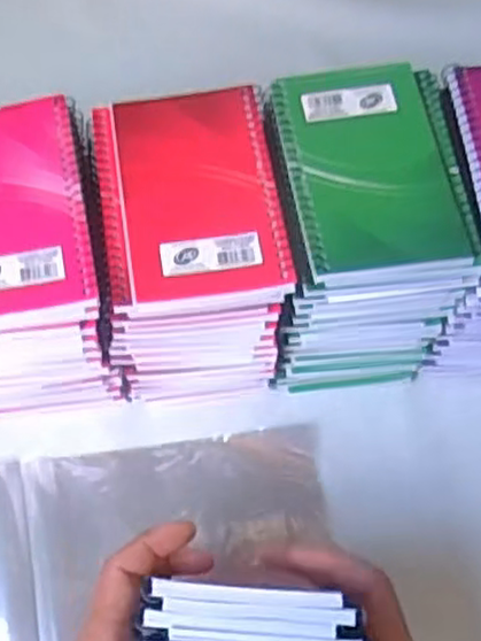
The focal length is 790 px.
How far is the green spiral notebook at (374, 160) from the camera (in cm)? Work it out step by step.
Edge pixels: (342, 69), (392, 274)
Physical span ≈ 11.1 cm
Span in pixels = √((392 - 342)² + (274 - 69)²) = 211 px
Depth = focal length × physical span / span in pixels = 790 × 11.1 / 211 = 41.6 cm
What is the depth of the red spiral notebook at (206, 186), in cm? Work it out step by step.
Edge pixels: (177, 95), (206, 306)
Physical span ≈ 11.2 cm
Span in pixels = √((206 - 177)² + (306 - 95)²) = 213 px
Depth = focal length × physical span / span in pixels = 790 × 11.2 / 213 = 41.5 cm
